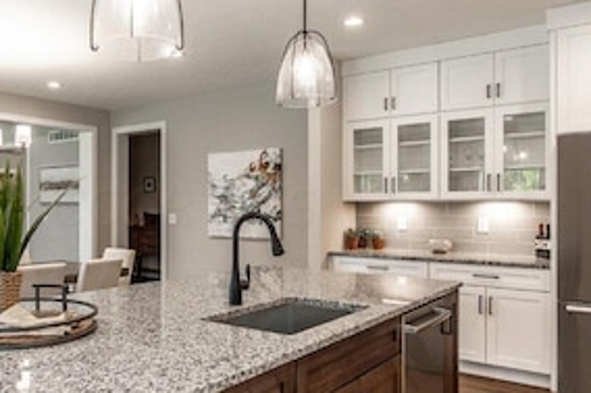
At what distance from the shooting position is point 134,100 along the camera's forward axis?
647 centimetres

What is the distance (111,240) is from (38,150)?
7.30 feet

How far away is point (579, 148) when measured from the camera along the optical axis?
13.3 feet

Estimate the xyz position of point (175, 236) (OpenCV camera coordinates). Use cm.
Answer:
(-144, 46, 647)

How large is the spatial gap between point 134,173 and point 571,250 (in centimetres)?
689

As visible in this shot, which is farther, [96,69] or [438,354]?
[96,69]

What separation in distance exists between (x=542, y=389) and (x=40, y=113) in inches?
212

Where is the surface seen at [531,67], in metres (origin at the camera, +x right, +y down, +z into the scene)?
(1.65, -0.94, 4.60)

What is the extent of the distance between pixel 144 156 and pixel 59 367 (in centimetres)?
822

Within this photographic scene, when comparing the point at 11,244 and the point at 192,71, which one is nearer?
the point at 11,244

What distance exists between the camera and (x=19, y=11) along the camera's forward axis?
345 cm

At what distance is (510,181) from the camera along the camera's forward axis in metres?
4.65

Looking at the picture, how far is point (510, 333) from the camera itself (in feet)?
14.3

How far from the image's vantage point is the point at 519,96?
15.2ft

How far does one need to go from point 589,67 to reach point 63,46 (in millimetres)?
3701

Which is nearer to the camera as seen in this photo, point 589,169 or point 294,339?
point 294,339

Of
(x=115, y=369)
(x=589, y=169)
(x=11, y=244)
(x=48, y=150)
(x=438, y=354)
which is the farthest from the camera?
(x=48, y=150)

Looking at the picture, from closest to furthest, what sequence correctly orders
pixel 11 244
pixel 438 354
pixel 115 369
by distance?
pixel 115 369 < pixel 11 244 < pixel 438 354

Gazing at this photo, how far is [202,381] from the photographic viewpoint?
1250 mm

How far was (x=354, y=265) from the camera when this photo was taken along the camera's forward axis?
4861 millimetres

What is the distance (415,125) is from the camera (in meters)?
5.01

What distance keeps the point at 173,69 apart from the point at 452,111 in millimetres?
2406

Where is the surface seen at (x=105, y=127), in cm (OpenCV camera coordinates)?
(-248, -89, 697)
